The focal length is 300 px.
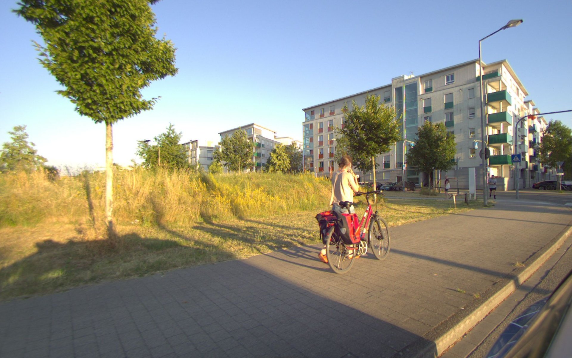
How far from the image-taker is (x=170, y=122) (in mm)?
34577

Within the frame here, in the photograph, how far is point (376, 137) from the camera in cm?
1347

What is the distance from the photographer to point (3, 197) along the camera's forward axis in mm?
7447

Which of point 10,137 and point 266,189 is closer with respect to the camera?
point 266,189

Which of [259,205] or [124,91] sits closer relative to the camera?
[124,91]

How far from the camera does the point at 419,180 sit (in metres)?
51.5

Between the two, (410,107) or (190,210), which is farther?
(410,107)

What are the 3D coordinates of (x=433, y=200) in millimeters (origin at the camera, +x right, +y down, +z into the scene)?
(10039, 1569, 19678)

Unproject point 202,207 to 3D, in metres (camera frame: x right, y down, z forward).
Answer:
(-2.85, 1.09, 10.57)

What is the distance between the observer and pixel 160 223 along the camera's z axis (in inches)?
336

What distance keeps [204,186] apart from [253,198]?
6.85 ft

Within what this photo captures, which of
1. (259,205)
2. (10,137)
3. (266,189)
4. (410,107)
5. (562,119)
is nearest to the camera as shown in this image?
(259,205)

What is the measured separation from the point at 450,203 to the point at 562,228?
30.6 feet

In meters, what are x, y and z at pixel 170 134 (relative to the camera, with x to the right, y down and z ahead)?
(-12.99, -4.59, 34.29)

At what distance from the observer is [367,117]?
13479 mm

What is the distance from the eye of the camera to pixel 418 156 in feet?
90.2

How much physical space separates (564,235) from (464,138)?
4249 cm

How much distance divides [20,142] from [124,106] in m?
31.8

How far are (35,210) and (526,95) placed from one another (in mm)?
77840

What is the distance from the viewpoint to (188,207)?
9.36 metres

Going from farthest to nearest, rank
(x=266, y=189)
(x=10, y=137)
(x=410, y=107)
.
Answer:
(x=410, y=107)
(x=10, y=137)
(x=266, y=189)

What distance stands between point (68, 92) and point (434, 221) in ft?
32.0

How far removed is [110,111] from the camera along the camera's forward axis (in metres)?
5.18
